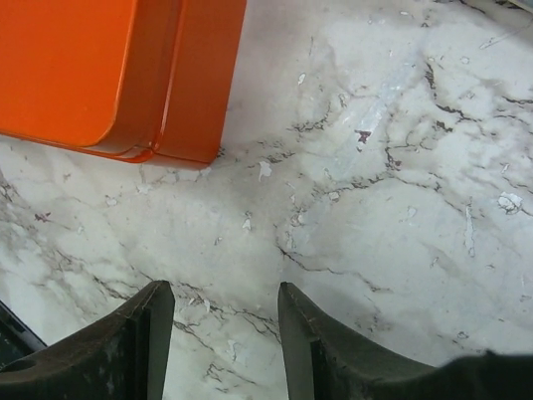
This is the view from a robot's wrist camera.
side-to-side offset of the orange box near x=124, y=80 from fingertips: Seen from the wrist camera, the orange box is offset from the fingertips by 2.9cm to the left.
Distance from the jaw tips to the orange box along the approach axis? The gripper's remaining advance to be level with the orange box is 3.6cm.
